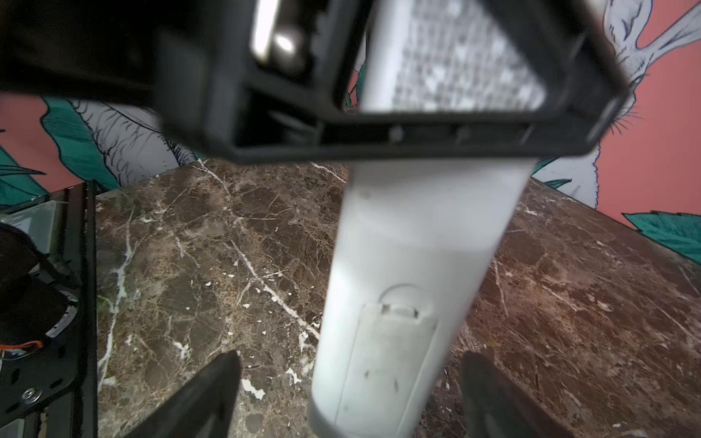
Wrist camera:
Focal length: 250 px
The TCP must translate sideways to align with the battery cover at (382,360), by 0.5 inches to the right.
